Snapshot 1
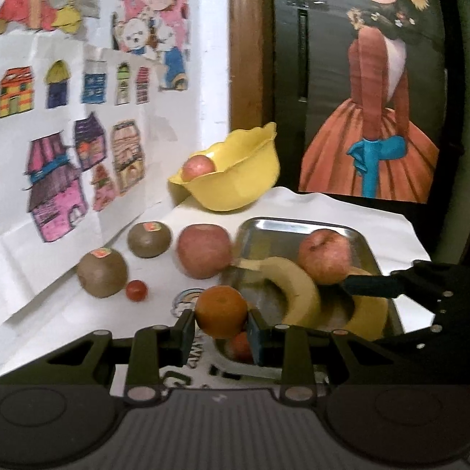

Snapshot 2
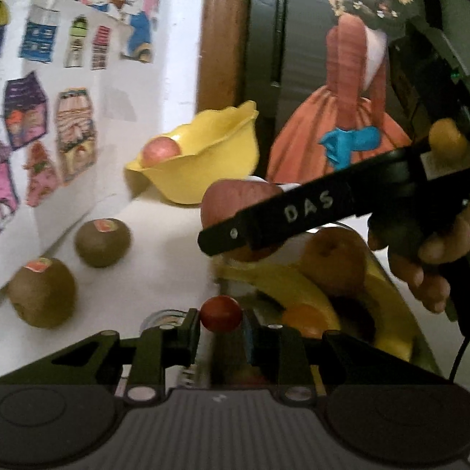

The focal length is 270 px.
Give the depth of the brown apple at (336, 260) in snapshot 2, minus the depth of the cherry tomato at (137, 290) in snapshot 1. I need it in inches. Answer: -3.0
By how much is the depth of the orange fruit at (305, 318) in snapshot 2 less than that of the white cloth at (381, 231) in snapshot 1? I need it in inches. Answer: 11.5
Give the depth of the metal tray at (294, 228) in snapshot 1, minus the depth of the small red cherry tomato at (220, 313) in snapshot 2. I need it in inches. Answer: 12.0
